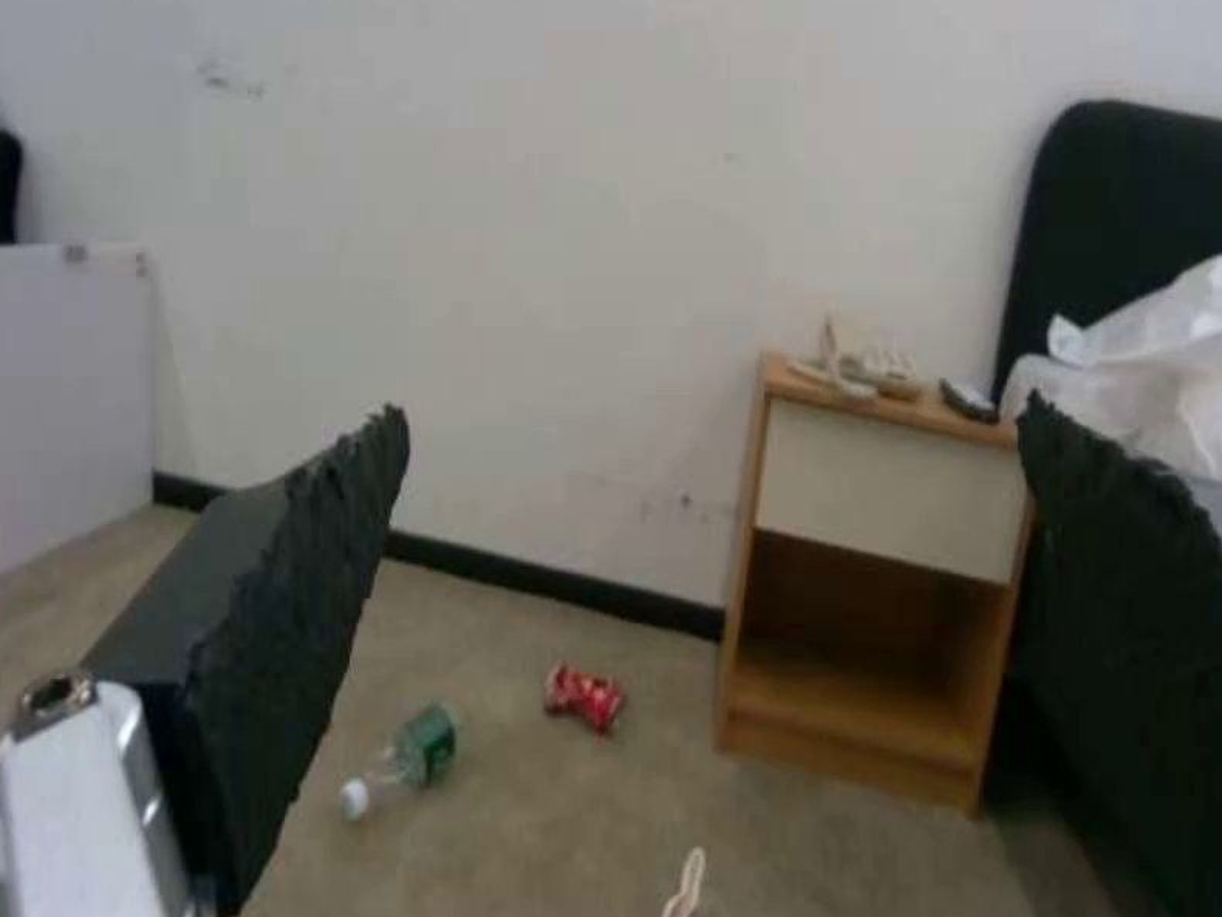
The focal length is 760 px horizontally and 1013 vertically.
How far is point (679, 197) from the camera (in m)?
1.395
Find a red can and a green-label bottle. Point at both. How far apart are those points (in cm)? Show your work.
Red can: at (587, 693), depth ≈ 117.7 cm
Green-label bottle: at (404, 758), depth ≈ 96.2 cm
Gap in the image plane ≈ 21.3 cm
Depth gap = 117.7 - 96.2 = 21.5 cm
Distance = sqrt(gap in the image plane^2 + depth gap^2) = sqrt(21.3^2 + 21.5^2) = 30.3 cm
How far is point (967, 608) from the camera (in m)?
1.216
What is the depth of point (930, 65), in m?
1.312
